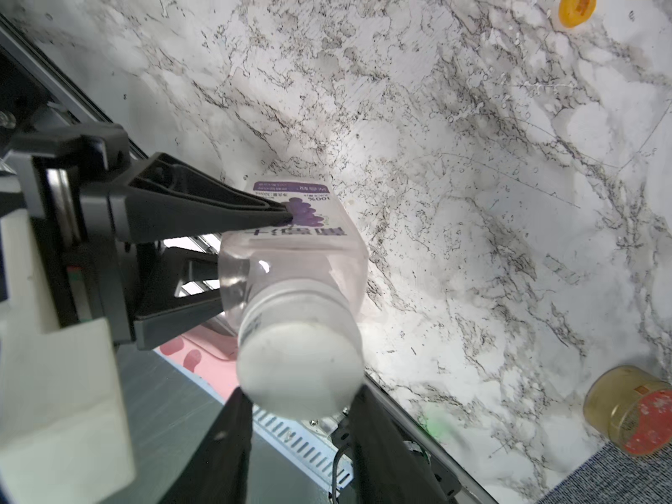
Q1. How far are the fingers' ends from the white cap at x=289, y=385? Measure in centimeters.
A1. 1.8 centimeters

